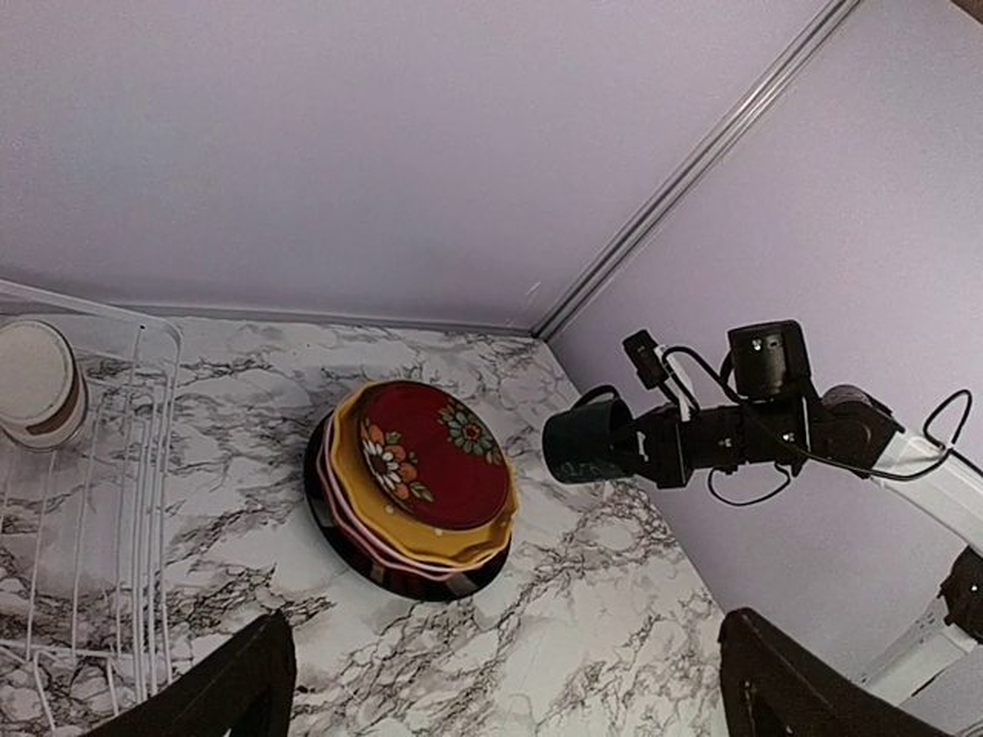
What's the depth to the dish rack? 25.5cm
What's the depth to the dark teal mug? 53.5cm
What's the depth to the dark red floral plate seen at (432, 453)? 48.0cm
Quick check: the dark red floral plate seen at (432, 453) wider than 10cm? yes
